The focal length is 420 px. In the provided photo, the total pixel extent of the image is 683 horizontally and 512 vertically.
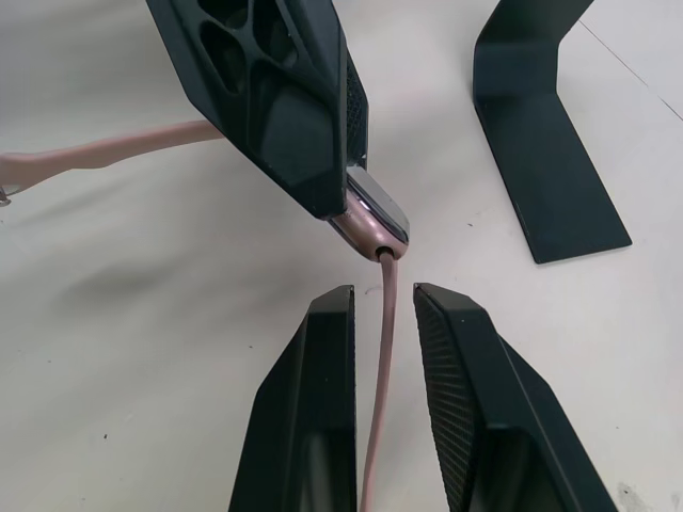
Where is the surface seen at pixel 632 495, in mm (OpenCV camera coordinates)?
(115, 96, 166)

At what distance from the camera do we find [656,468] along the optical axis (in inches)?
6.75

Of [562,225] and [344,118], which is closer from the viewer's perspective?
[344,118]

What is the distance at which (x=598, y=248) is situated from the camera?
206mm

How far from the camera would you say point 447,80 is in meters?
0.233

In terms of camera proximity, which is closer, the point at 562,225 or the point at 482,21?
the point at 562,225

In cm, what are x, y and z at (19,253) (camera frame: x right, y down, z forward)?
(-12.6, 0.0, 16.2)

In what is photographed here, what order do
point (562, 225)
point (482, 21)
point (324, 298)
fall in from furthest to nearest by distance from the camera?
1. point (482, 21)
2. point (562, 225)
3. point (324, 298)

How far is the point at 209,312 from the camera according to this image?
0.533 ft

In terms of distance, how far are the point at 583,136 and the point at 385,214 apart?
204mm

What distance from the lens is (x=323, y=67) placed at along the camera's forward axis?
0.066m

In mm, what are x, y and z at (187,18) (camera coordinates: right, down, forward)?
(-24, -36, 64)

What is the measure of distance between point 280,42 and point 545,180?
0.189 m

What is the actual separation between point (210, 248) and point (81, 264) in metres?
0.050

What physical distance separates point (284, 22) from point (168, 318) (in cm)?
12.8

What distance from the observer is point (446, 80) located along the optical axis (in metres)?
0.233

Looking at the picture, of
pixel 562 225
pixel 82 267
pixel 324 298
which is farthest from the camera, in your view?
pixel 562 225

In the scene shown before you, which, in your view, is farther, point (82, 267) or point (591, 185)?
point (591, 185)

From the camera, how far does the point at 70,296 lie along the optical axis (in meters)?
0.159

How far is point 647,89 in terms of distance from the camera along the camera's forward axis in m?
0.261

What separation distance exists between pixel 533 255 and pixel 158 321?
0.551ft

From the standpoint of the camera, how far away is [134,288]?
0.163m

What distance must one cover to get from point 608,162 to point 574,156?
0.025m
